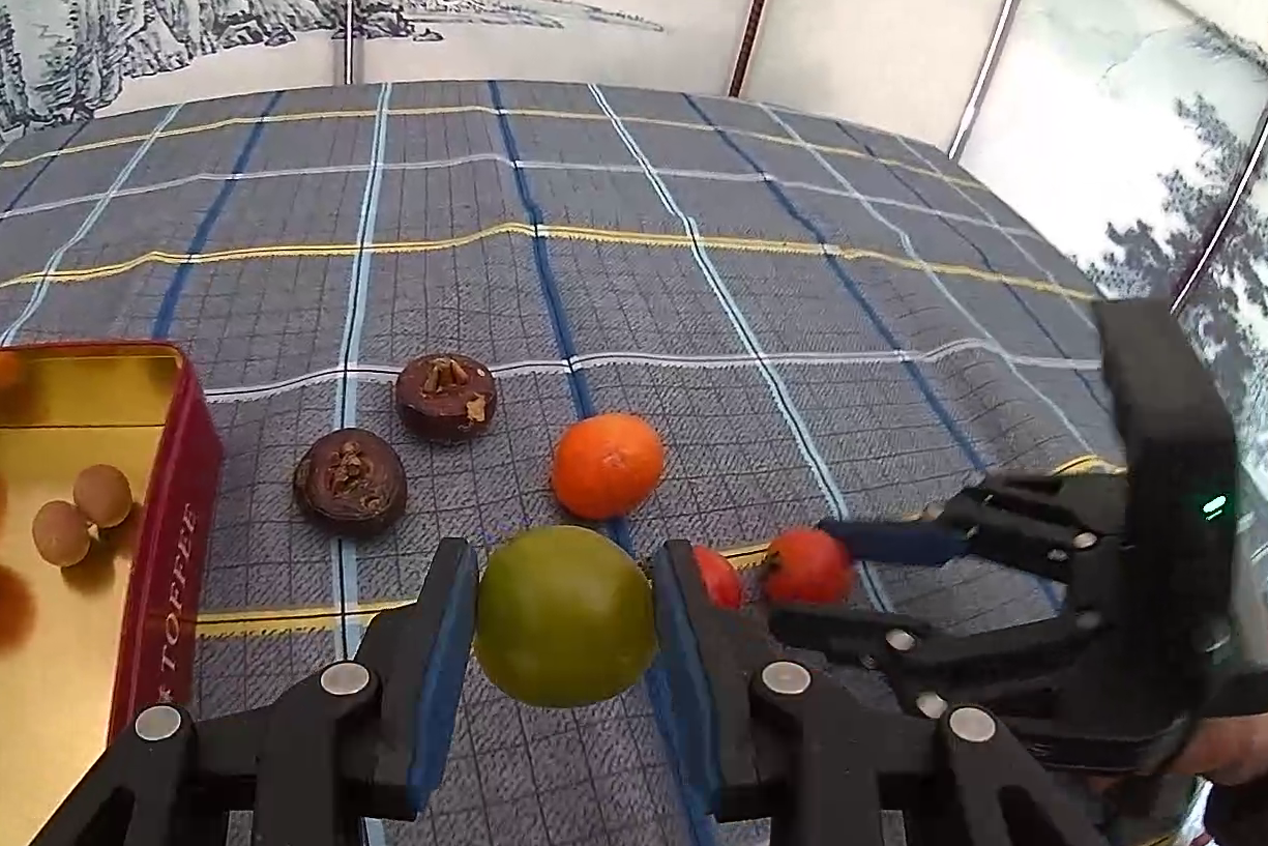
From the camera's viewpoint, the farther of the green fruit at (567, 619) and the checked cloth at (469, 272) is the checked cloth.
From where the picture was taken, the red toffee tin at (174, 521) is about 17.2 cm away.
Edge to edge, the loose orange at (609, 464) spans 4.1 cm.
